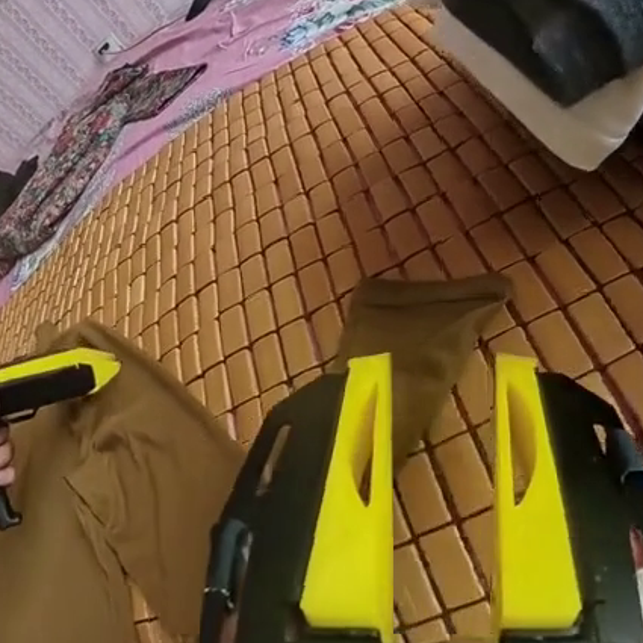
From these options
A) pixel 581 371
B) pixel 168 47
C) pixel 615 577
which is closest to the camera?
pixel 615 577

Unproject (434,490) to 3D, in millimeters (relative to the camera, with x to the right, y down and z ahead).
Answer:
(57, 90, 207)

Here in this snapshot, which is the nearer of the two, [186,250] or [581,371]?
[581,371]

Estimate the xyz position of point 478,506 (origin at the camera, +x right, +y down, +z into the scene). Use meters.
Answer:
(0.077, 0.094, 0.192)

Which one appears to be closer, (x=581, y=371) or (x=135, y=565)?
(x=581, y=371)

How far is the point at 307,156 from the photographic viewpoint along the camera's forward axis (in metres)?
0.395

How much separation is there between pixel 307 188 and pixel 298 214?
0.093ft

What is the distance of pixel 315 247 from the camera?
33.3cm

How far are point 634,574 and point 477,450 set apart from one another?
16.3 centimetres

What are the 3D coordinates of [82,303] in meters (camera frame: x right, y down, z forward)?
(-0.306, -0.027, 0.515)

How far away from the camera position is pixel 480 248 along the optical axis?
25.7 cm

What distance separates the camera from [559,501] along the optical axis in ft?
0.205

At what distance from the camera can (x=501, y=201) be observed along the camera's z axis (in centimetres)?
26.6

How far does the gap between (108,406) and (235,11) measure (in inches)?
33.10

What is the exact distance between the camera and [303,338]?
30.0cm

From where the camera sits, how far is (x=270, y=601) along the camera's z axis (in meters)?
0.060

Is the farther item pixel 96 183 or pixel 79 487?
pixel 96 183

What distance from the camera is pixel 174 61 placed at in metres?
0.811

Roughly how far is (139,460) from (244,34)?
2.330 feet

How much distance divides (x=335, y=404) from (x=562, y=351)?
0.534 ft

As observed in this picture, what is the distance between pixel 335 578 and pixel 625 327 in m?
0.207

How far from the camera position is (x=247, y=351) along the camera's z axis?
32.2 centimetres

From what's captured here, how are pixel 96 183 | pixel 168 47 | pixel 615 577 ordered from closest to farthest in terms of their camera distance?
pixel 615 577
pixel 96 183
pixel 168 47
